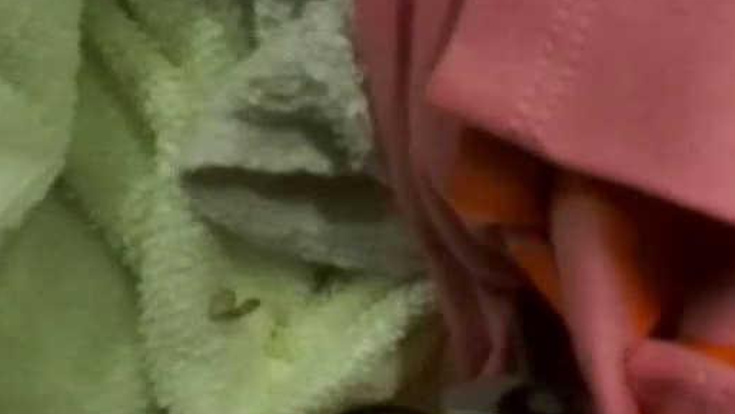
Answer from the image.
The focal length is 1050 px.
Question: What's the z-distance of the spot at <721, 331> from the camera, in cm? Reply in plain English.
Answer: The camera is separated from the spot at <721, 331> by 13.2 cm.

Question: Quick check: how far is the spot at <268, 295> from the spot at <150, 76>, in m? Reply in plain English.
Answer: The segment joining the spot at <268, 295> and the spot at <150, 76> has a length of 0.039 m.

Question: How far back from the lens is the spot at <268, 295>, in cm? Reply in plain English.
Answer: The distance between the lens and the spot at <268, 295> is 16.9 cm.

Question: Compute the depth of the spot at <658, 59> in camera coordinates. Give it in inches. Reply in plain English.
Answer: The spot at <658, 59> has a depth from the camera of 4.9 in.

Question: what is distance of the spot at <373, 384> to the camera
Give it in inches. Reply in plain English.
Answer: From the viewpoint of this photo, the spot at <373, 384> is 6.5 in away.

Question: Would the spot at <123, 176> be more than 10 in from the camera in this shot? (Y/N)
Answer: N.

